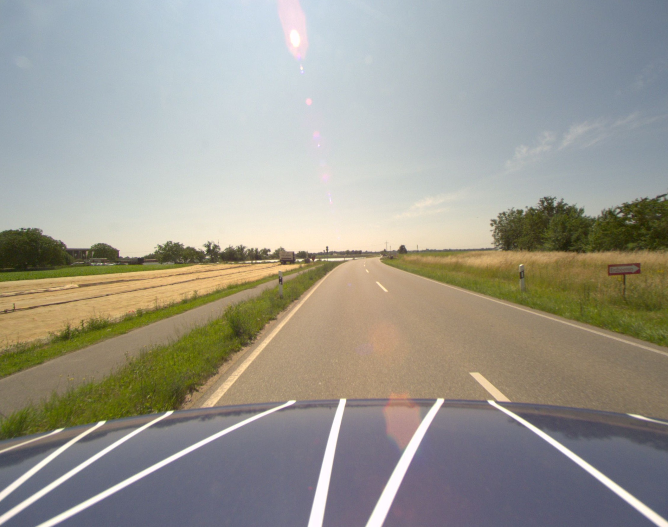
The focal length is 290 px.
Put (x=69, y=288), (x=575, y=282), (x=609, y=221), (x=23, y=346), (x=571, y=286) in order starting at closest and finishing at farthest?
(x=23, y=346), (x=571, y=286), (x=575, y=282), (x=609, y=221), (x=69, y=288)

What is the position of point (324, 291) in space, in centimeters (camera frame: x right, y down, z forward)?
(-38, 122, 1282)

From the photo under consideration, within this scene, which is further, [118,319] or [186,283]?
[186,283]

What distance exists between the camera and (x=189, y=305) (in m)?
14.0

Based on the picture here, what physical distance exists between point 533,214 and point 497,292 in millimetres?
33845

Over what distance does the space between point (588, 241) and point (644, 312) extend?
25513mm

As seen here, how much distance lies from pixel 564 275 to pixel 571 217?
2830 cm

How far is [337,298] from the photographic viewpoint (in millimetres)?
10484

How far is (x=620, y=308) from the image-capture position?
24.0ft

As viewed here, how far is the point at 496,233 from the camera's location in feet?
161

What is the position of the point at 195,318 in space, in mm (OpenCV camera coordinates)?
(-4944, 1976, 10608)

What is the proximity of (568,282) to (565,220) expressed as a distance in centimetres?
2474

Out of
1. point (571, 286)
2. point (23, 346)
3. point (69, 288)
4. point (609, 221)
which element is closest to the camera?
point (23, 346)

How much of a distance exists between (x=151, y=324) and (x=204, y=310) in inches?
96.6

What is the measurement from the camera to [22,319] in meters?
13.9

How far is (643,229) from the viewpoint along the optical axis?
61.2ft

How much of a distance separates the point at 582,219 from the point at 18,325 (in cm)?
4248

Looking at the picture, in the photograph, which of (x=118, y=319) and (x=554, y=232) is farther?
(x=554, y=232)

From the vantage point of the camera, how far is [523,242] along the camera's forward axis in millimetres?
37443

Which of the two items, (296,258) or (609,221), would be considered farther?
(296,258)

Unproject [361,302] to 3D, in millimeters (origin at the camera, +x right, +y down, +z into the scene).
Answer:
(931, 1297, 9613)

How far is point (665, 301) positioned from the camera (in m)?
8.44

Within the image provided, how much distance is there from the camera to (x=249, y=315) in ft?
26.5
